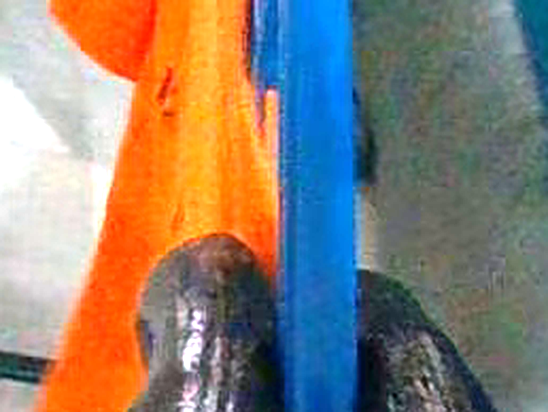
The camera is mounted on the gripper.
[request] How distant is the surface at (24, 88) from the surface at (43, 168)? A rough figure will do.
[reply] About 0.14 m
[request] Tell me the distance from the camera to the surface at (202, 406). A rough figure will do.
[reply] About 0.06 m
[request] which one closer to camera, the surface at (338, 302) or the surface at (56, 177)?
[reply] The surface at (338, 302)
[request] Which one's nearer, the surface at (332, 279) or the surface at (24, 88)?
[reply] The surface at (332, 279)
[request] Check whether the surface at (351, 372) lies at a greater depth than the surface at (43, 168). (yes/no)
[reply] No
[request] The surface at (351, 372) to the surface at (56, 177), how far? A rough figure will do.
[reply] About 1.02 m
